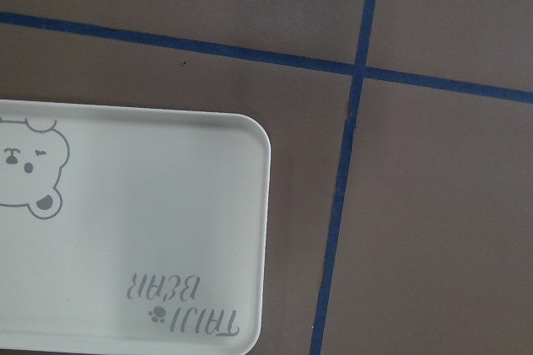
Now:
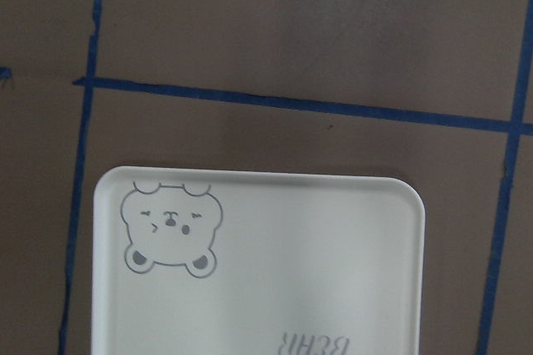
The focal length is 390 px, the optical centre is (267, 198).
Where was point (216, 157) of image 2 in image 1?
[63, 90]
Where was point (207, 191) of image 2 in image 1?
[53, 127]
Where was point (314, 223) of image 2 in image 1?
[165, 161]
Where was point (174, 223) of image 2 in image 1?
[15, 161]
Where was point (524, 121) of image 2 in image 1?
[366, 64]
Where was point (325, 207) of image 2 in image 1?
[177, 144]
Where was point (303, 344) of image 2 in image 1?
[153, 285]
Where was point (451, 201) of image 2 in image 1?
[299, 140]
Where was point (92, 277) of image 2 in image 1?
out of view
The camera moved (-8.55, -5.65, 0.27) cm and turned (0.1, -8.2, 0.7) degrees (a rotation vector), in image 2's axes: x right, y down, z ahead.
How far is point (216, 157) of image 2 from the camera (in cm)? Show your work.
Same point in image 1: (63, 90)
Lens distortion: small
Corrected for the turn = (63, 90) rotated by (-0.1, 8.2, -0.7) degrees = (128, 99)
Shift in x = 128 − 216 = -88 px
Pixels from centre = 128 − 267 = -139 px
Depth = (focal length × move right − pixels from centre × move ahead) / shift = (390 × (-8.55) − (-139) × 0.27) / (-88) = (-3334.5 − (-37.53)) / (-88) = -3296.97 / (-88) = 37.5 cm
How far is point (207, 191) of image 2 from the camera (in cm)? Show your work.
Same point in image 1: (53, 127)
Lens distortion: small
Corrected for the turn = (53, 127) rotated by (-0.1, 8.2, -0.7) degrees = (120, 134)
Shift in x = 120 − 207 = -87 px
Pixels from centre = 120 − 267 = -147 px
Depth = (focal length × move right − pixels from centre × move ahead) / shift = (390 × (-8.55) − (-147) × 0.27) / (-87) = (-3334.5 − (-39.69)) / (-87) = -3294.81 / (-87) = 37.9 cm
